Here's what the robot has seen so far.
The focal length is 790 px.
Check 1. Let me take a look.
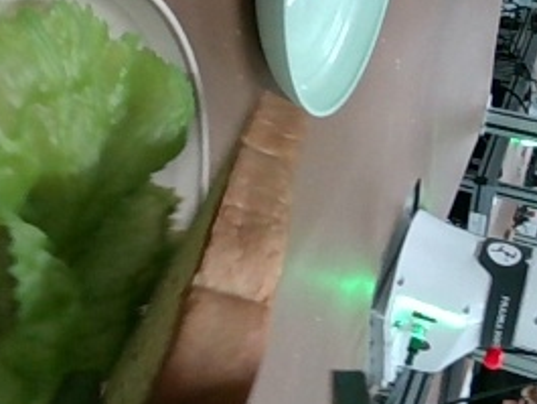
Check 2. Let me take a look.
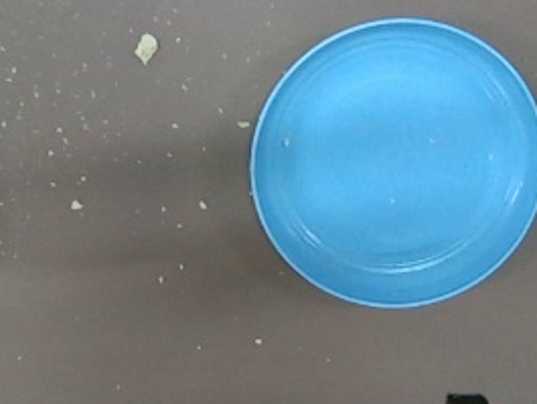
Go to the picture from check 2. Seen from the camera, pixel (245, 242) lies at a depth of 0.566 m.
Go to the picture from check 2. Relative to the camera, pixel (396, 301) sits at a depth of 0.559 m.
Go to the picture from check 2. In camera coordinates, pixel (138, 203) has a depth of 0.557 m.
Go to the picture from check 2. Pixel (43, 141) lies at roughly 0.544 m from the camera.
